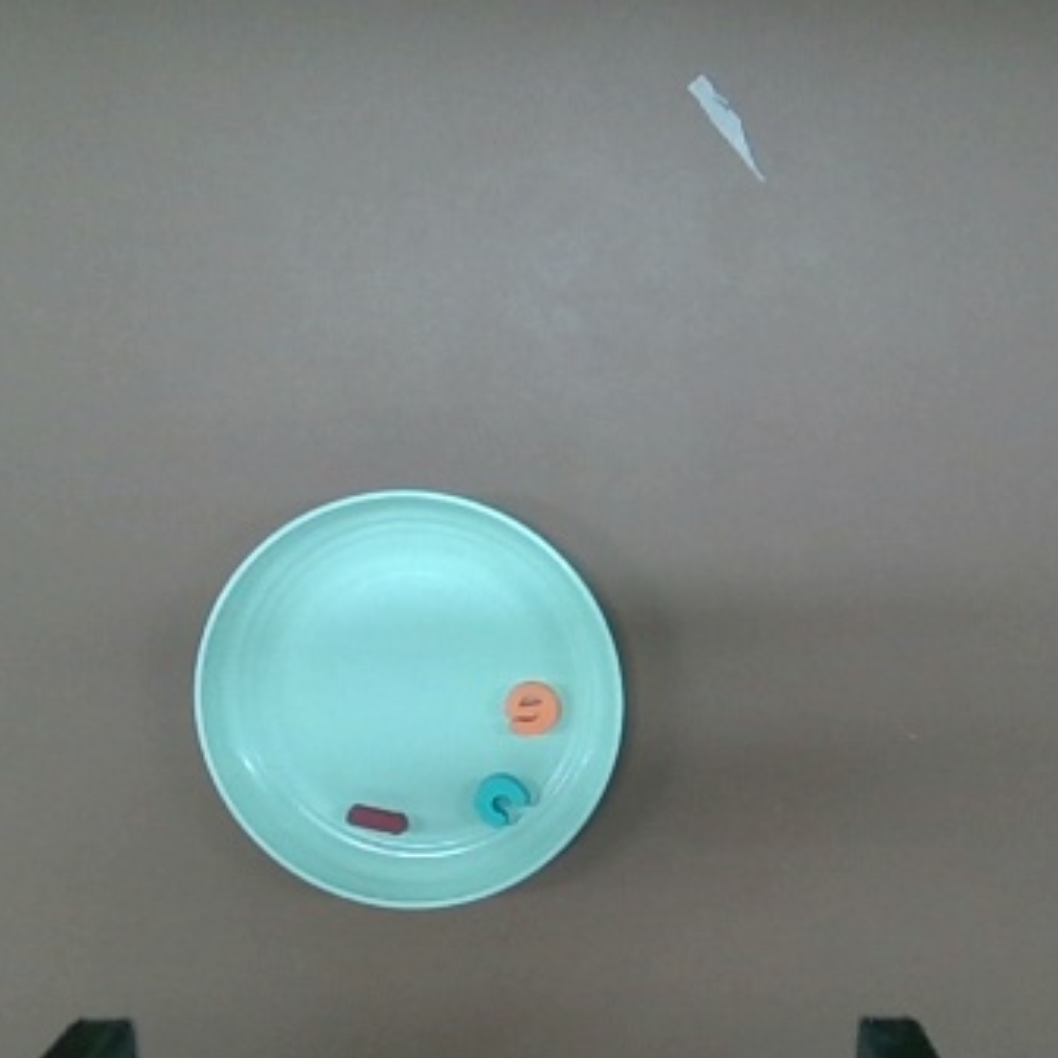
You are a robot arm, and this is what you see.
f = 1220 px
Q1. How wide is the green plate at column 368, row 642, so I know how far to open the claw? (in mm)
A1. 199 mm.

